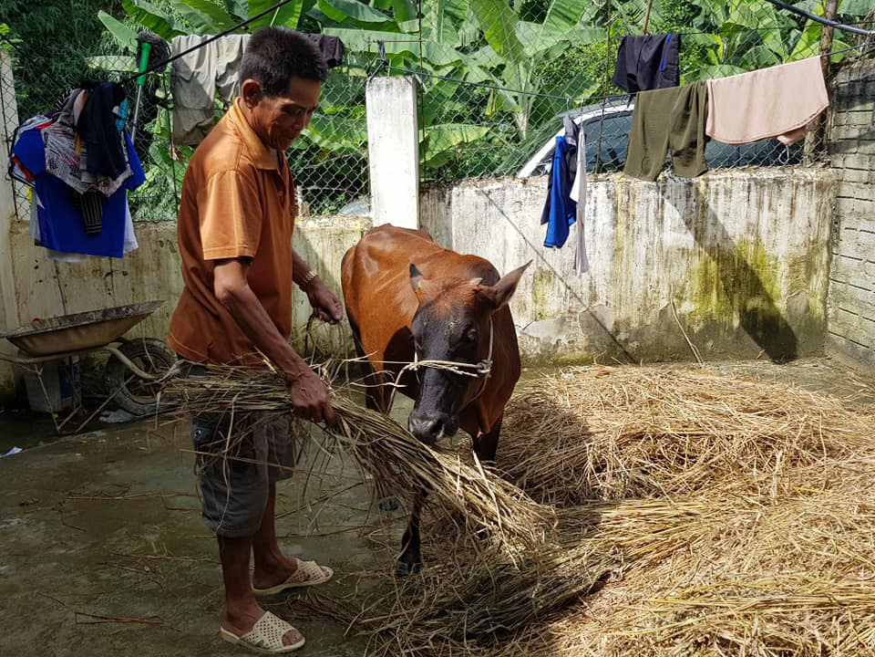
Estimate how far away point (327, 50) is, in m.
6.656
